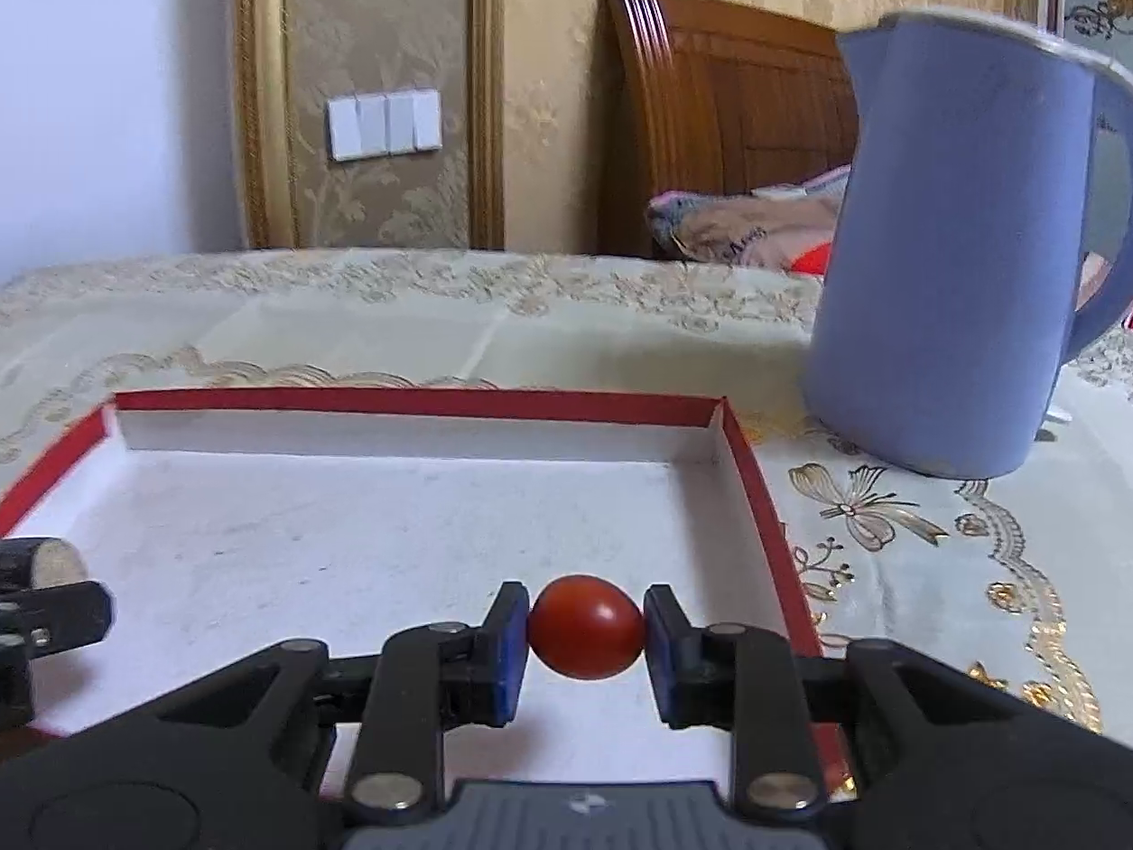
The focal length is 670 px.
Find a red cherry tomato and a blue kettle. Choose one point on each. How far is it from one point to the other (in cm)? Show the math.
Red cherry tomato: at (586, 630), depth ≈ 12.9 cm
Blue kettle: at (947, 320), depth ≈ 28.7 cm
Difference across the image ≈ 19.7 cm
Depth difference = 28.7 - 12.9 = 15.8 cm
Total distance = sqrt(difference across the image^2 + depth difference^2) = sqrt(19.7^2 + 15.8^2) = 25.3 cm
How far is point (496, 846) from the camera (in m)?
0.05
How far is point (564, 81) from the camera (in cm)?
107.3
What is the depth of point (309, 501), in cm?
27.9
